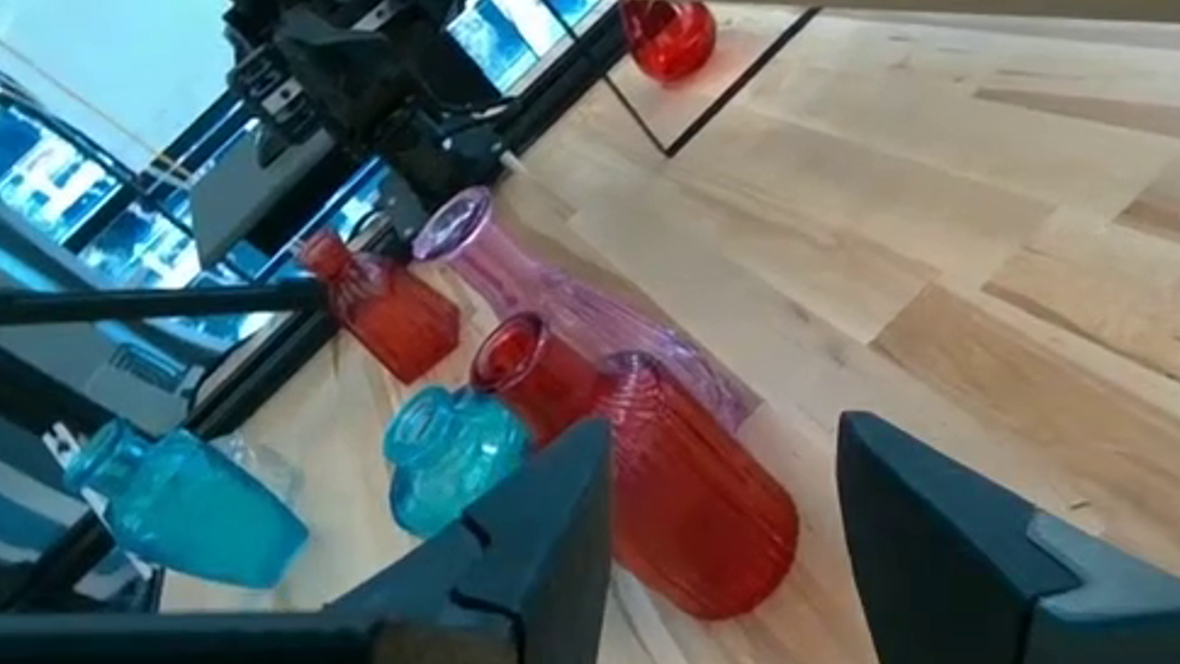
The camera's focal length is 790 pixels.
Q: Taking horizontal pixel position as a number rising toward the right, does the small blue vase at (203, 521) score lower than the ribbed red vase at (531, 370)?
A: yes
Q: Moving your eyes upward from the bottom of the picture, which do you hit first: the small blue vase at (203, 521) or the pink vase at (521, 285)?
A: the small blue vase
Q: If this image were projected onto a thin screen and watched from in front of the screen, would the small blue vase at (203, 521) appear to the left or right of the pink vase at (521, 285)?
A: left
Q: With view-space z negative in front of the camera, would the small blue vase at (203, 521) or the pink vase at (521, 285) have a z of greater magnitude? Answer the pink vase at (521, 285) or the small blue vase at (203, 521).
A: the small blue vase
Q: Consider two claims. First: the small blue vase at (203, 521) is farther from the lens than the pink vase at (521, 285). Second: the pink vase at (521, 285) is farther from the lens than the small blue vase at (203, 521). Which one is correct, the first claim or the second claim?
A: the first claim
